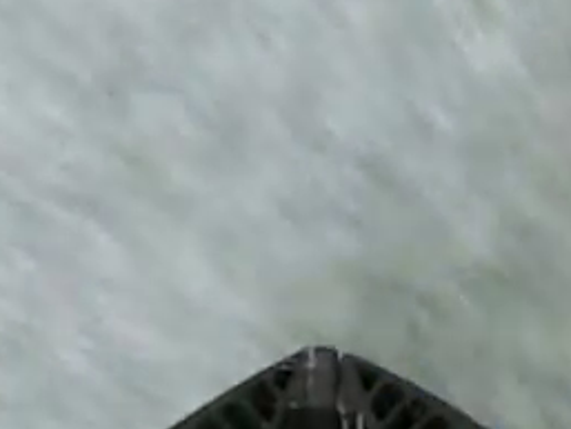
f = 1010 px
Operator: What's the camera's distance to the surface at (87, 365)? Measure in m. Roughly is fine.
Robot: 0.13
Operator: From where this photo was taken, how far away is the surface at (514, 163)? Measure in m. Roughly is fine.
Robot: 0.14
Operator: Checking: how far is the surface at (78, 21) from my camera right now? Measure in m. Roughly is fine.
Robot: 0.14
